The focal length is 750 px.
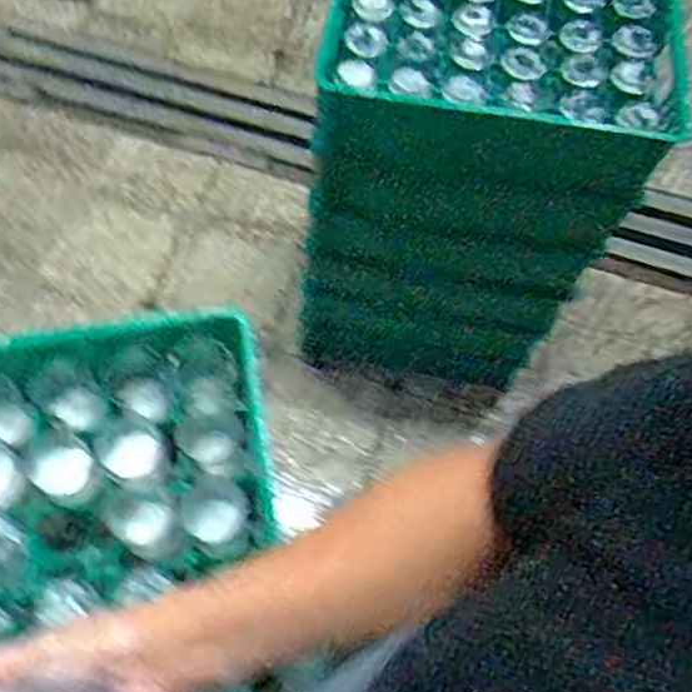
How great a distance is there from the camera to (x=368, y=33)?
3.160ft

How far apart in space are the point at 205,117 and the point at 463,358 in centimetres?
90.7

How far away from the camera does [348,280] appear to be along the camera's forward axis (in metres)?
1.450

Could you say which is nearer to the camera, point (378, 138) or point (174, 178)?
point (378, 138)

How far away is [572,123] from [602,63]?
0.537ft

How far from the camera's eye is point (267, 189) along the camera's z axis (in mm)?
1825

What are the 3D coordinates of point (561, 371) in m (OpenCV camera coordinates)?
(0.474, 0.053, 1.720)

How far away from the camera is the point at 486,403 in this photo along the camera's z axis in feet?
5.585

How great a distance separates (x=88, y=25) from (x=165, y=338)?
1738mm

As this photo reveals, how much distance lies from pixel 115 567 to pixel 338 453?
870mm

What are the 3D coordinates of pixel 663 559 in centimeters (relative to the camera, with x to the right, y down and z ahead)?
(17.1, 11.5, 43.3)

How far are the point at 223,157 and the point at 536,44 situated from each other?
3.245 feet

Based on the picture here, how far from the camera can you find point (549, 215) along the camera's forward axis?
4.007 ft

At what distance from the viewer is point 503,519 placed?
452 mm

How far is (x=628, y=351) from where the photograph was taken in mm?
1740

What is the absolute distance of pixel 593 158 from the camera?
1045 mm

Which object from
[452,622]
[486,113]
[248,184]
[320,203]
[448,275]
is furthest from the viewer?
[248,184]

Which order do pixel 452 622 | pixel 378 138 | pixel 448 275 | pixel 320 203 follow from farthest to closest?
1. pixel 448 275
2. pixel 320 203
3. pixel 378 138
4. pixel 452 622

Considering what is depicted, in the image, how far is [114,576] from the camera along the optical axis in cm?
71.1

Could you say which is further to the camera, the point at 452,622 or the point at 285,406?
the point at 285,406

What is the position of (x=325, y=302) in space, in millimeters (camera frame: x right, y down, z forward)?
(-41, -89, 1513)

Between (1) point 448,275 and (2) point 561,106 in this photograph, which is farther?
(1) point 448,275

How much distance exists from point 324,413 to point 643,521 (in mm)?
1184
